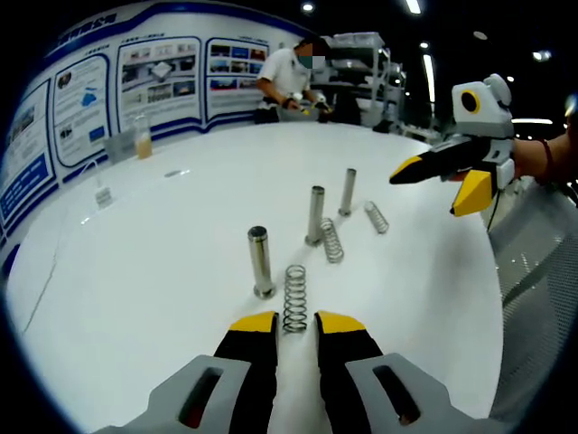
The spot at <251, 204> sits 24.9 centimetres from the camera.
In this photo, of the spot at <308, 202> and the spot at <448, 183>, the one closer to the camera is the spot at <308, 202>.
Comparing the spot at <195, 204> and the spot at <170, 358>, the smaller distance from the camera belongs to the spot at <170, 358>.
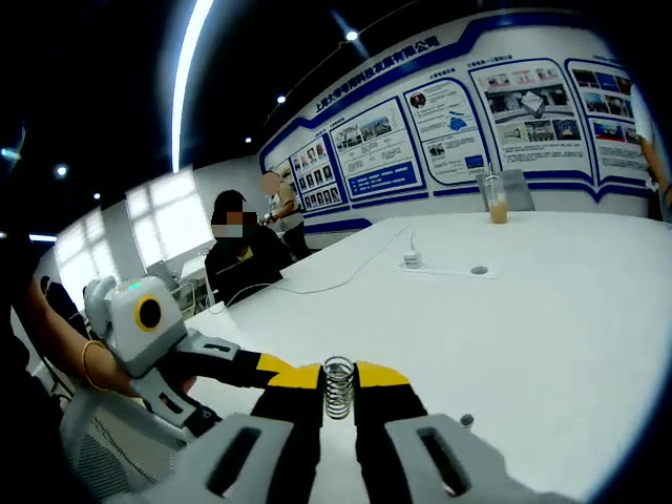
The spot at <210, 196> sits 402.0 centimetres from the camera.
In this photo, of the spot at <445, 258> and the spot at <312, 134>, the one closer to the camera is the spot at <445, 258>.
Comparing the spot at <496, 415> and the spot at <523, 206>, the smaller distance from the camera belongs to the spot at <496, 415>.
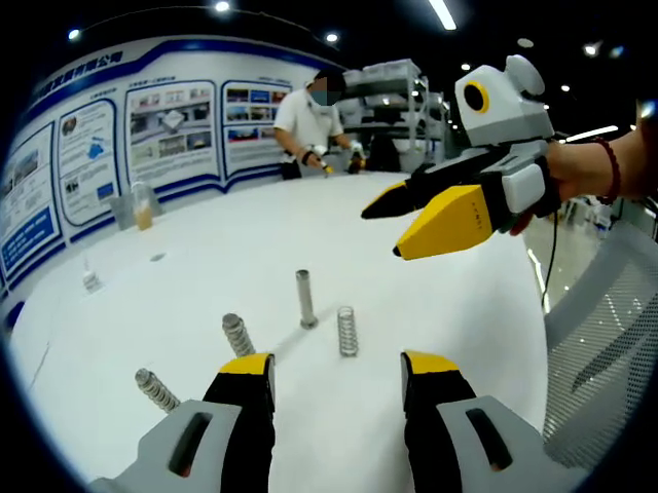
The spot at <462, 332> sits 17.4 centimetres from the camera.
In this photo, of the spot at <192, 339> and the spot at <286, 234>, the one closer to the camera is the spot at <192, 339>.
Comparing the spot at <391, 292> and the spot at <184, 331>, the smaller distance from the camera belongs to the spot at <184, 331>.
